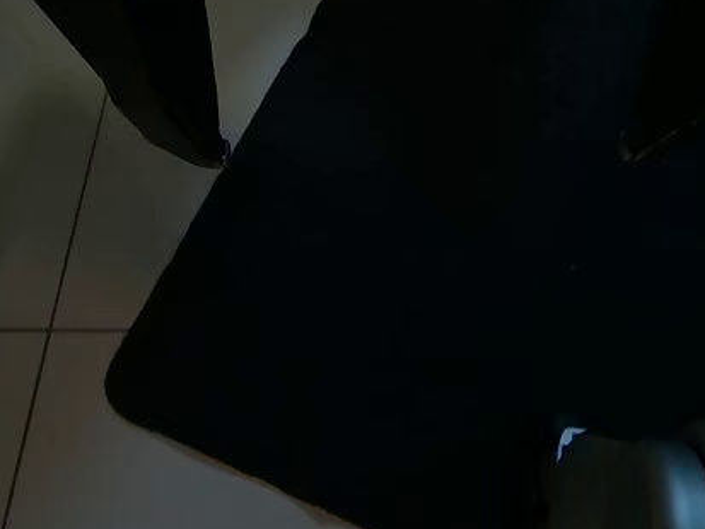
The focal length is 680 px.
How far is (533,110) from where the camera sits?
73.9 cm

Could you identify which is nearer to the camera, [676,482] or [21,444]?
[676,482]

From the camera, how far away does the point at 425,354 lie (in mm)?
645

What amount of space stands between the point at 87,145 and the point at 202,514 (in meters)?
0.445

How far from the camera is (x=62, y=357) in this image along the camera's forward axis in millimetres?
693

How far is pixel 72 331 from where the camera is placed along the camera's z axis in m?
0.703

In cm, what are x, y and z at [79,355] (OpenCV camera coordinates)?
(-27.5, 9.2, 69.1)

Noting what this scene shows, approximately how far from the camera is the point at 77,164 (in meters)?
0.791

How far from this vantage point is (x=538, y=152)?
718 mm

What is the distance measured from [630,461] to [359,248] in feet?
1.477

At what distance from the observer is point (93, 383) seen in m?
0.677

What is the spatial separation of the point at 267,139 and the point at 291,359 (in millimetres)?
261

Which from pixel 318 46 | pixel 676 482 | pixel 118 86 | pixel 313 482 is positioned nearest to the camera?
pixel 118 86

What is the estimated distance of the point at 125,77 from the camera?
0.084m

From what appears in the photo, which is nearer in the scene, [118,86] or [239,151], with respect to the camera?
[118,86]

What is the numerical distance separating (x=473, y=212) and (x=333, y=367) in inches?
8.45

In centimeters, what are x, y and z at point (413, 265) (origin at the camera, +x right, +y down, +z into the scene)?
(6.2, 0.0, 68.3)

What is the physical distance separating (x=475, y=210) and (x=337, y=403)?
24.2cm

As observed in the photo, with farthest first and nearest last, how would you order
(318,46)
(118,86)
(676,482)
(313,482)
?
(318,46) > (313,482) > (676,482) > (118,86)

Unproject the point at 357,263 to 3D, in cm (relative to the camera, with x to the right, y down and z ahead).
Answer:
(0.6, -0.1, 69.2)

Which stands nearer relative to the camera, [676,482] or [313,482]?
[676,482]

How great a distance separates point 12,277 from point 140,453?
10.05 inches

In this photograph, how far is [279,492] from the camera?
2.014ft
